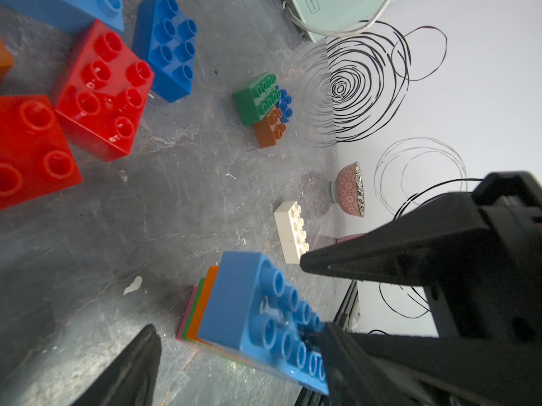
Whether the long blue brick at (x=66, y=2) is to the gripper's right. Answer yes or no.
No.
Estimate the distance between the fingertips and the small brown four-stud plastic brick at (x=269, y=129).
That's about 19.8 centimeters.
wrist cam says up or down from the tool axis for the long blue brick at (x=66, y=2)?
It has to go up to point at the long blue brick at (x=66, y=2).
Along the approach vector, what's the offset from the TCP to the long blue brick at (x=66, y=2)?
Something like 5.5 centimeters.
